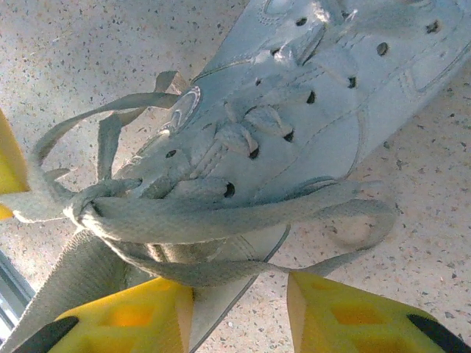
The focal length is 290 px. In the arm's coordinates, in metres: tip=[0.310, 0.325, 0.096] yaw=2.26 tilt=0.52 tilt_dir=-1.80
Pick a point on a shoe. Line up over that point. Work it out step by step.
Shoe: pixel (310, 82)
Where the gripper would land: (240, 286)
Gap right in the picture ≈ 0.022 m
Gap up in the picture ≈ 0.064 m
Picture right, in the arm's axes = (cos(yaw), sin(yaw)) = (cos(2.26), sin(2.26)) = (-0.636, 0.772)
Picture up, in the arm's axes = (-sin(yaw), cos(yaw)) = (-0.772, -0.636)
Move = gap right * picture right + gap up * picture up = 0.022 * (-0.636, 0.772) + 0.064 * (-0.772, -0.636) = (-0.063, -0.024) m
New position = tip + move = (0.310, 0.325) + (-0.063, -0.024) = (0.247, 0.301) m
Length of the move = sqrt((-0.063)^2 + (-0.024)^2) = 0.067 m
Lined up already (within 0.02 m)? 0.067 >= 0.02, so no
